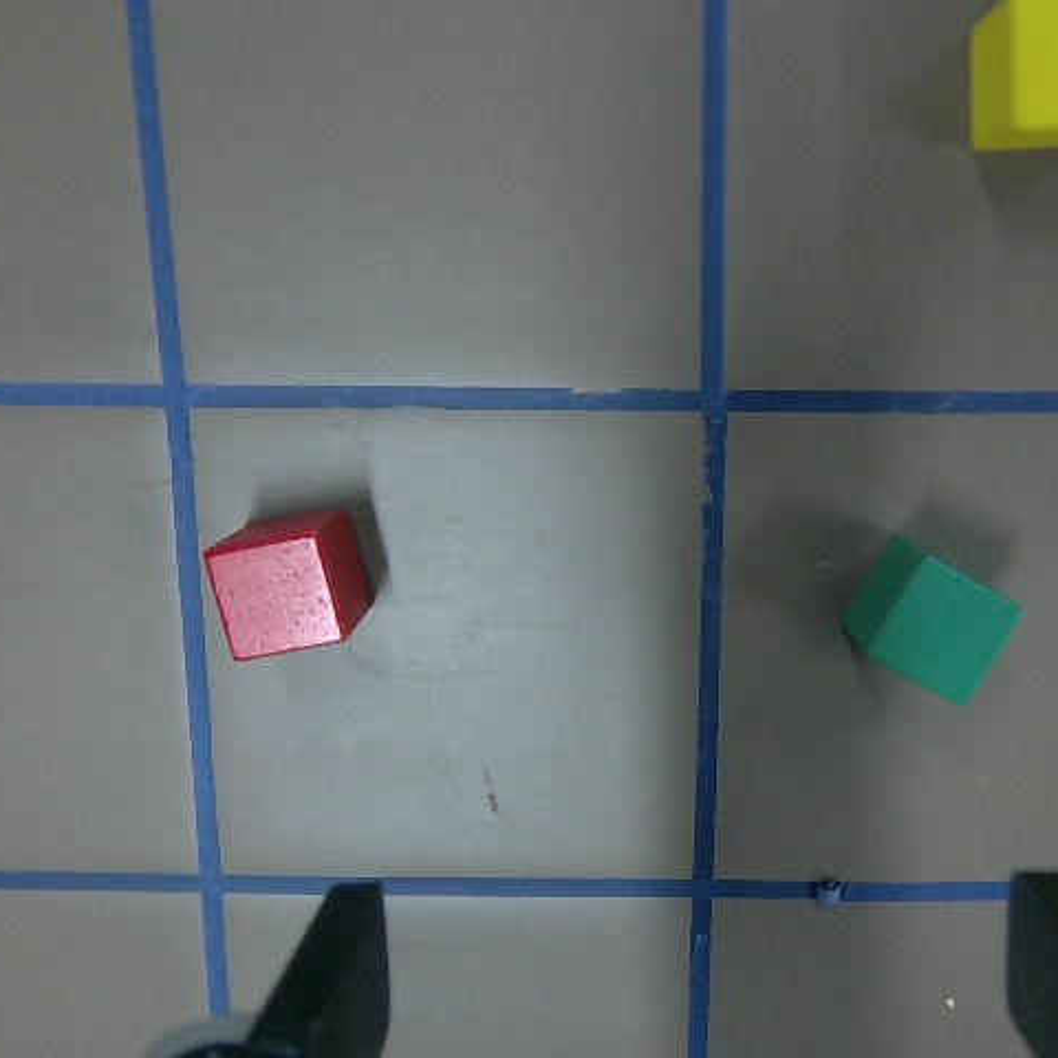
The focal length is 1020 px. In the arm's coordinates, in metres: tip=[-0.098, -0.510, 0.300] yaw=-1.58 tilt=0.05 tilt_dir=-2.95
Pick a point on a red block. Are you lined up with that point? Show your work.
Red block: at (292, 589)
Spot straight below the gripper: (634, 546)
Error right in the picture ~ -0.142 m
Error up in the picture ~ -0.005 m
Picture right, in the arm's axes = (cos(yaw), sin(yaw)) = (cos(-1.58), sin(-1.58)) = (-0.009, -1.000)
Picture up, in the arm's axes = (-sin(yaw), cos(yaw)) = (1.000, -0.009)
Move = error right * picture right + error up * picture up = -0.142 * (-0.009, -1.000) + (-0.005) * (1.000, -0.009) = (-0.004, 0.142) m
Goal = tip + move = (-0.098, -0.510) + (-0.004, 0.142) = (-0.102, -0.368) m
Length of the move = sqrt((-0.004)**2 + 0.142**2) = 0.142 m
Lined up (within 0.02 m)? 0.142 >= 0.02, so no
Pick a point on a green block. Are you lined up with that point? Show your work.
Green block: at (935, 627)
Spot straight below the gripper: (634, 546)
Error right in the picture ~ 0.122 m
Error up in the picture ~ -0.028 m
Picture right, in the arm's axes = (cos(yaw), sin(yaw)) = (cos(-1.58), sin(-1.58)) = (-0.009, -1.000)
Picture up, in the arm's axes = (-sin(yaw), cos(yaw)) = (1.000, -0.009)
Move = error right * picture right + error up * picture up = 0.122 * (-0.009, -1.000) + (-0.028) * (1.000, -0.009) = (-0.029, -0.122) m
Goal = tip + move = (-0.098, -0.510) + (-0.029, -0.122) = (-0.127, -0.632) m
Length of the move = sqrt((-0.029)**2 + (-0.122)**2) = 0.125 m
Lined up (within 0.02 m)? 0.125 >= 0.02, so no
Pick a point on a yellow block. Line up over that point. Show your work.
Yellow block: at (1056, 65)
Spot straight below the gripper: (634, 546)
Error right in the picture ~ 0.161 m
Error up in the picture ~ 0.189 m
Picture right, in the arm's axes = (cos(yaw), sin(yaw)) = (cos(-1.58), sin(-1.58)) = (-0.009, -1.000)
Picture up, in the arm's axes = (-sin(yaw), cos(yaw)) = (1.000, -0.009)
Move = error right * picture right + error up * picture up = 0.161 * (-0.009, -1.000) + 0.189 * (1.000, -0.009) = (0.188, -0.163) m
Goal = tip + move = (-0.098, -0.510) + (0.188, -0.163) = (0.090, -0.673) m
Length of the move = sqrt(0.188**2 + (-0.163)**2) = 0.249 m
Lined up before the move (within 0.02 m)? 0.249 >= 0.02, so no
